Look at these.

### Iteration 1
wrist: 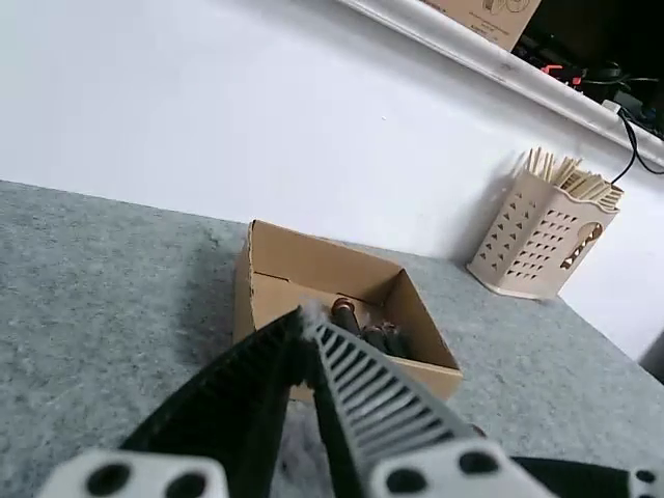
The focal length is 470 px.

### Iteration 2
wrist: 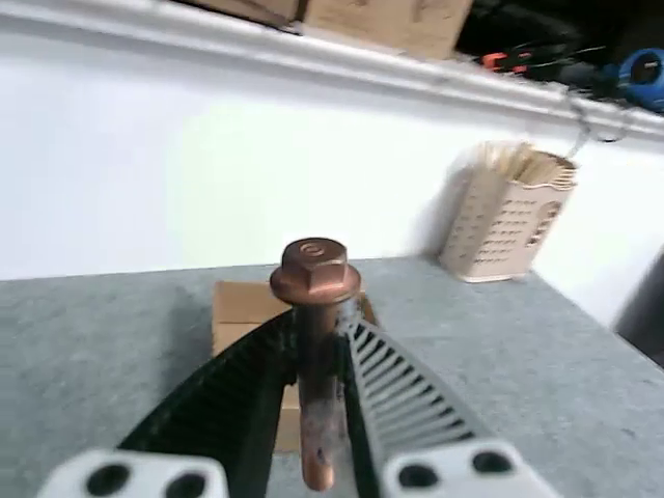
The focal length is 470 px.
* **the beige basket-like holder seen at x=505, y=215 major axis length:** 21.0 centimeters
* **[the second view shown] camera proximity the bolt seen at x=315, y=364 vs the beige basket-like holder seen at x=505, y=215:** the bolt
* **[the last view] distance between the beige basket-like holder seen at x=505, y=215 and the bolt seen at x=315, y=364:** 57.0 centimeters
